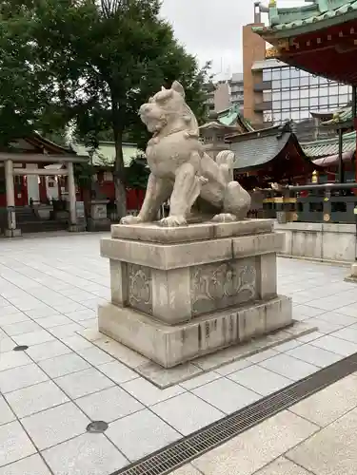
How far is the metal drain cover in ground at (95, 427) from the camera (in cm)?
257.6
